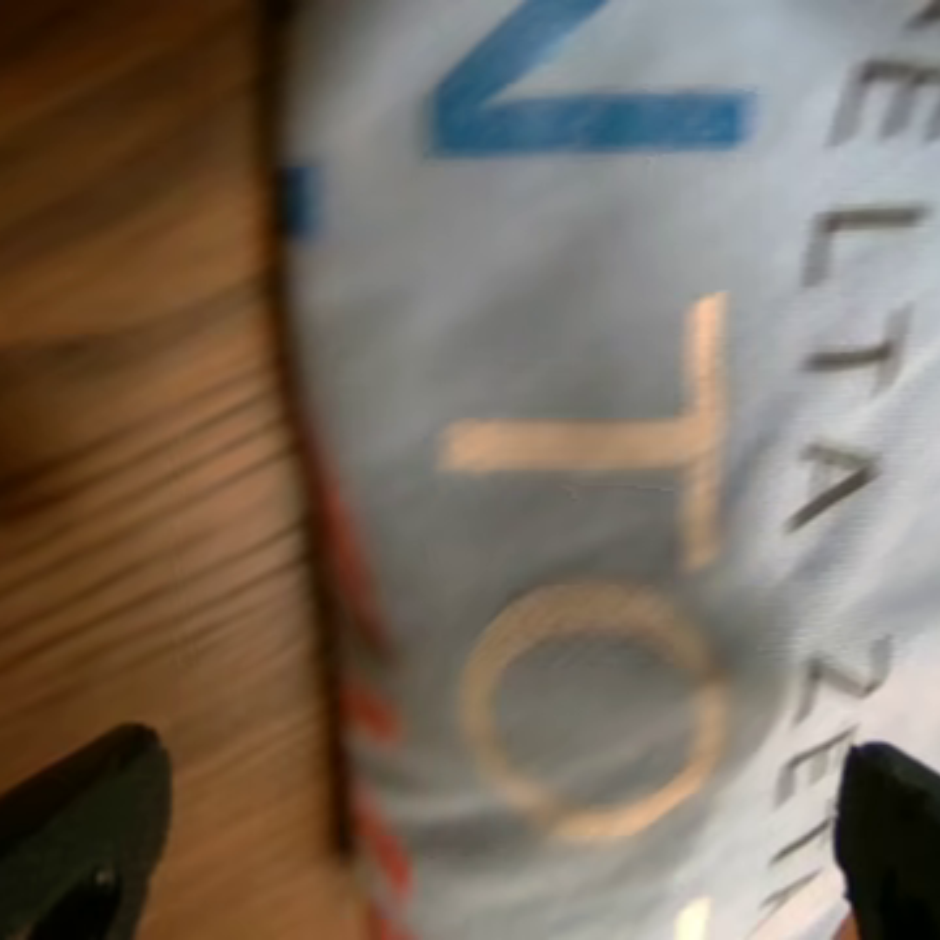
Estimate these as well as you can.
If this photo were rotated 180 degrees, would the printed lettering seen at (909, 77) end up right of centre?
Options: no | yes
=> no
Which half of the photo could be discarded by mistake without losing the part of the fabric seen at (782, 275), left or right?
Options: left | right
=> left
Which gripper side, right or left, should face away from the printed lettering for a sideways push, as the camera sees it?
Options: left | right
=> left
